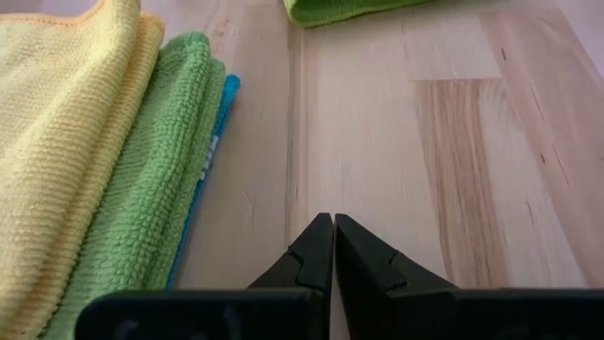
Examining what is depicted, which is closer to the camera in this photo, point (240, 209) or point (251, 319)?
point (251, 319)

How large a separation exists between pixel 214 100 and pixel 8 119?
58 mm

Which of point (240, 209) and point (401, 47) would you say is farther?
point (401, 47)

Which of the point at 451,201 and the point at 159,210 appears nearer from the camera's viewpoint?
the point at 159,210

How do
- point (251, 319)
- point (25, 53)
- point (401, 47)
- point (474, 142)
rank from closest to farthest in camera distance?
point (251, 319) → point (25, 53) → point (474, 142) → point (401, 47)

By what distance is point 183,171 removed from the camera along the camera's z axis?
0.09 metres

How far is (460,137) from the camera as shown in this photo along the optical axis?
131mm

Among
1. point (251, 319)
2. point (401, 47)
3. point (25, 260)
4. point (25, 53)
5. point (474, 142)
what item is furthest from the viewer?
point (401, 47)

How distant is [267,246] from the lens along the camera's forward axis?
0.372ft

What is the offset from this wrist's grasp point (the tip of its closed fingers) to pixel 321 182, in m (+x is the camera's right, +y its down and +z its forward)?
(-0.003, -0.015, 0.015)

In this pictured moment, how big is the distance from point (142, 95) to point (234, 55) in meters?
0.08

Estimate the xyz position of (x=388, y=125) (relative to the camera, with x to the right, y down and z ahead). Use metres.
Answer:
(0.037, -0.021, 0.134)

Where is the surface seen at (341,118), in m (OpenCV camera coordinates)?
(0.016, -0.024, 0.137)

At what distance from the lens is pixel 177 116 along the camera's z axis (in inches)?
3.49

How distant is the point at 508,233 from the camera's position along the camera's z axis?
112mm

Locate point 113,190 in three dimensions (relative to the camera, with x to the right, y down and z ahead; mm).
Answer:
(-53, 5, 85)

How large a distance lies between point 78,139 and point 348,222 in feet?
0.26

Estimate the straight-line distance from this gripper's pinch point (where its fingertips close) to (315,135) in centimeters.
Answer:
4.3

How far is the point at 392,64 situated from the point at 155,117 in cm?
11.3

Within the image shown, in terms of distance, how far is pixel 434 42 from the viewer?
158 millimetres

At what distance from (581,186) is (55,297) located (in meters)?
0.18

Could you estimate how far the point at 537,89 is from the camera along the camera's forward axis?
14.0 centimetres

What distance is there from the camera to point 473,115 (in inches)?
5.34

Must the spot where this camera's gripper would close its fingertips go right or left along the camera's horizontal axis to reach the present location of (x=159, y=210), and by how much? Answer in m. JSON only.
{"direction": "left", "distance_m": 0.049}

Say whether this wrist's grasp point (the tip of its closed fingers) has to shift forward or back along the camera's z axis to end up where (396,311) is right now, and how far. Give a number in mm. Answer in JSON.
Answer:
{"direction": "back", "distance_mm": 58}

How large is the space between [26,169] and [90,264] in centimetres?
2.7

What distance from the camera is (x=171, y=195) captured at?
0.277ft
